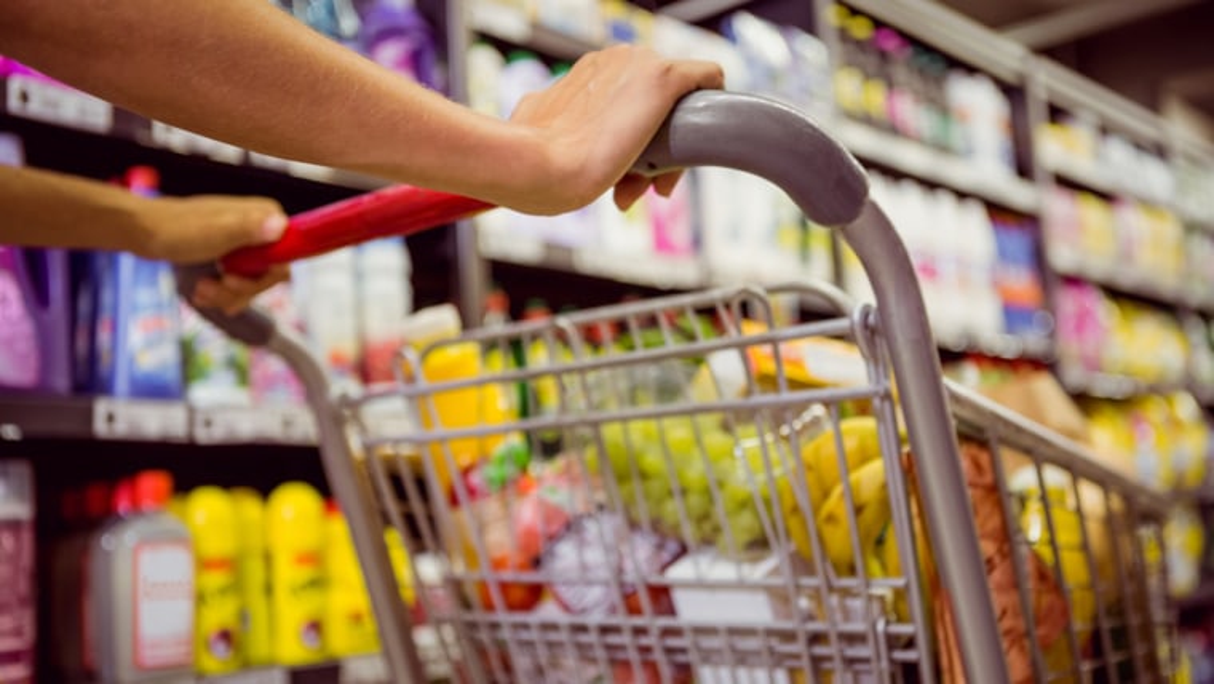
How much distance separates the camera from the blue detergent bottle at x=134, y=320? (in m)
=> 2.638 m.
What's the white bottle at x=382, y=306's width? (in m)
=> 0.084 m.
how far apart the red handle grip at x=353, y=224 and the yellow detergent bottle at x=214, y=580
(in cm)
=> 105.0 cm.
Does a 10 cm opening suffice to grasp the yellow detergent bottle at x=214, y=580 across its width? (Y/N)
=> Y.
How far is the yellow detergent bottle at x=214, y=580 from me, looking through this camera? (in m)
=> 2.682 m.
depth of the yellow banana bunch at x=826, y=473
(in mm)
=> 1799 mm.
